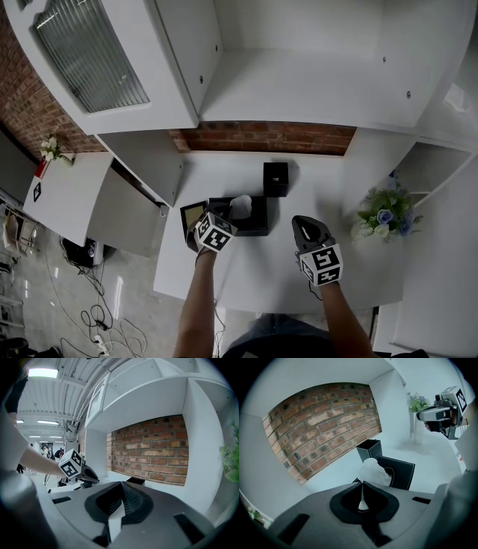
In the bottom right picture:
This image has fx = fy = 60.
[request] How much farther away does the spot at (308, 432) sit than the box @ (401, 474) in centimeters?
[reply] 12.8
[request] Which is nearer to the camera, would you say: the spot at (405, 423) or the spot at (362, 406)?
[reply] spot at (405, 423)
[request] Estimate how far from the lens the spot at (379, 430) is. I need it in centimeters.
[reply] 54.0
[request] Work out how far the spot at (309, 467) is from the camera's viewpoint. I need it in centimeters.
[reply] 27.9
